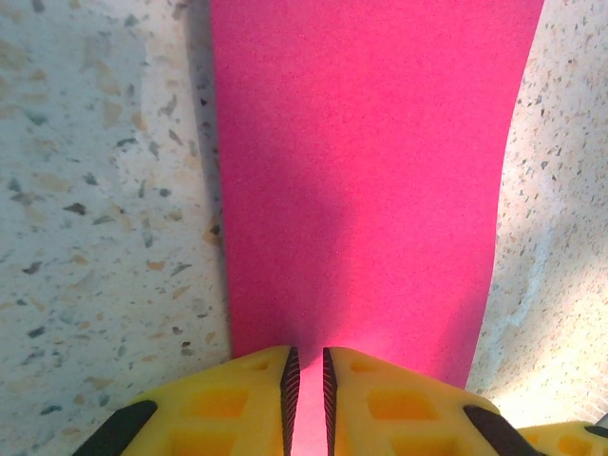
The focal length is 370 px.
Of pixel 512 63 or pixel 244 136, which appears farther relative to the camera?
pixel 512 63

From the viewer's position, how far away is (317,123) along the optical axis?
0.256ft

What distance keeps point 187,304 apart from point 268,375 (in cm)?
2.1

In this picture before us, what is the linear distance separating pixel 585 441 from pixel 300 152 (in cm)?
15.5

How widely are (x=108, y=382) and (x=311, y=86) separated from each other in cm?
6.9

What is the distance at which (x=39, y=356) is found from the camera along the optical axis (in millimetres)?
61

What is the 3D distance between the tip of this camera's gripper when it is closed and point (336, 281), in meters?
0.02

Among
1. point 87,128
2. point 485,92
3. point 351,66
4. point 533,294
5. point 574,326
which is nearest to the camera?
point 87,128

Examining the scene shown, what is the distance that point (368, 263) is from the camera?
10.0 centimetres

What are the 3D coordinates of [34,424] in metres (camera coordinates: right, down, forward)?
(-0.047, 0.034, 0.064)

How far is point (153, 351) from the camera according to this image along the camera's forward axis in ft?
0.23

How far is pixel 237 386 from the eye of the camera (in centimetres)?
6.9

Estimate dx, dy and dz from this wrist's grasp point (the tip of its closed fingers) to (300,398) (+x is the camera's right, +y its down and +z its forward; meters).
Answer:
(-0.002, 0.013, 0.008)

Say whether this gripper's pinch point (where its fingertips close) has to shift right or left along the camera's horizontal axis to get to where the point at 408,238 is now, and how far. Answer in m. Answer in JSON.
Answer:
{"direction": "right", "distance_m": 0.029}

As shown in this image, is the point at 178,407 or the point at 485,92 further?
the point at 485,92

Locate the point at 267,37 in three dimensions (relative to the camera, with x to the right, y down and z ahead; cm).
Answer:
(-0.7, -3.4, 6.6)

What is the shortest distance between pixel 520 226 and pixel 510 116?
4.6cm

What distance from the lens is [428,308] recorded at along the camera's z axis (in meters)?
0.12

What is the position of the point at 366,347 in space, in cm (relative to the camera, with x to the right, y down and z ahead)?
(1.9, 3.6, 11.0)

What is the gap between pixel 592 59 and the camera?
0.423ft

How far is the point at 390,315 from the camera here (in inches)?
4.41

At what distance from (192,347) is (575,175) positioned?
0.527 feet

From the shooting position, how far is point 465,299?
0.13 meters

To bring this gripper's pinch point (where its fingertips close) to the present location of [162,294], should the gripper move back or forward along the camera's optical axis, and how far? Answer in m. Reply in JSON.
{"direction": "back", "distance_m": 0.024}

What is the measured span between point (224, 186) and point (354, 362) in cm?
4.5

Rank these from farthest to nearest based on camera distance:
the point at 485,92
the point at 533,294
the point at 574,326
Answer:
the point at 574,326, the point at 533,294, the point at 485,92

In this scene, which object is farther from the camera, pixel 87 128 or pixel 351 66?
pixel 351 66
